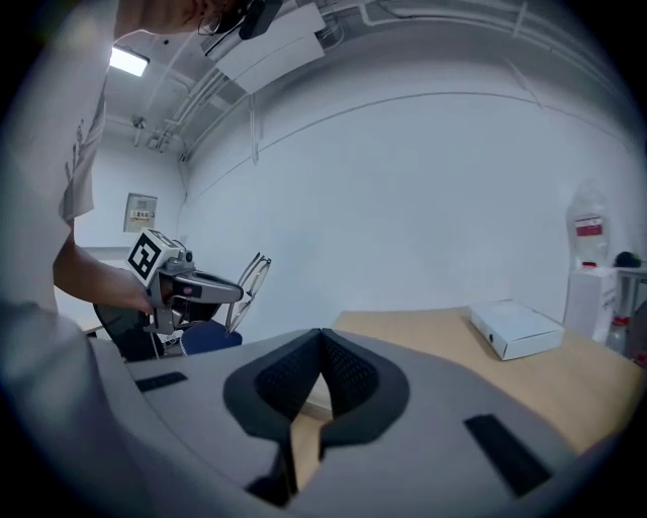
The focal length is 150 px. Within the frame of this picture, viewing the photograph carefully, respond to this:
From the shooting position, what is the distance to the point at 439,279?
682mm

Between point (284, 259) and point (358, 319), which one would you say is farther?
point (284, 259)

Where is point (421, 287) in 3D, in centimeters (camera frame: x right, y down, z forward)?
(51.3, 16.7, 72.1)

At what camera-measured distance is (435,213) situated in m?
0.684

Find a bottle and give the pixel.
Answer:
[589,235]

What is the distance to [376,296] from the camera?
81.8cm

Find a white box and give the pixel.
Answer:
(516, 329)

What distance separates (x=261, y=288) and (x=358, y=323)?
826 millimetres

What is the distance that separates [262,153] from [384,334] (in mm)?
1608

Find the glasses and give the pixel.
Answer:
(251,286)

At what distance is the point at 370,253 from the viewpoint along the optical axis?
832 mm

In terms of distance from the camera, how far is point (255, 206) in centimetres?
119.1

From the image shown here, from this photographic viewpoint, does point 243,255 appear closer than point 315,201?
No

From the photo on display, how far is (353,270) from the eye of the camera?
2.865 ft

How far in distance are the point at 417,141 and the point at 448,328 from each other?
3.258ft

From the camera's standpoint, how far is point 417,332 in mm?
514

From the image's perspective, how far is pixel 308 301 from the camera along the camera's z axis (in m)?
0.994

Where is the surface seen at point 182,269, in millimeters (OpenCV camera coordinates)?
(-229, 22, 195)

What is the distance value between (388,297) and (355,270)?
0.242 m

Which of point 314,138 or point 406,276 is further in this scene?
point 314,138
